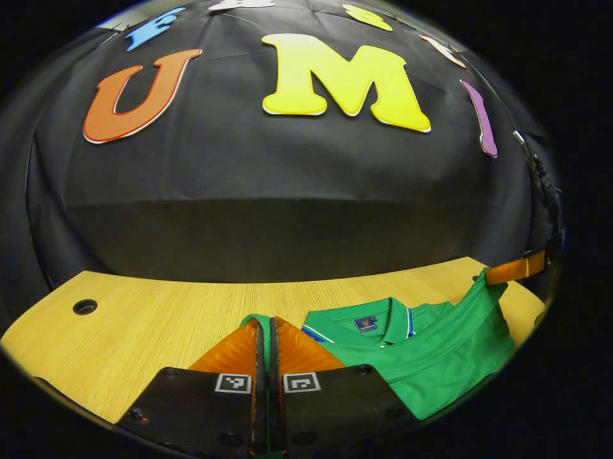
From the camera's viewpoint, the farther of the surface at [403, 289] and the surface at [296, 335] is the surface at [403, 289].
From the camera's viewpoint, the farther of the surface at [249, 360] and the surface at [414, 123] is the surface at [414, 123].
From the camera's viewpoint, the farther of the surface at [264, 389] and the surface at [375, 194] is the surface at [375, 194].
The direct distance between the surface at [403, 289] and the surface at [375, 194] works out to 0.217 metres.
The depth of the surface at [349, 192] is 0.336 metres.
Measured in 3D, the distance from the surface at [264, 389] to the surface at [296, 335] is 0.056 metres.
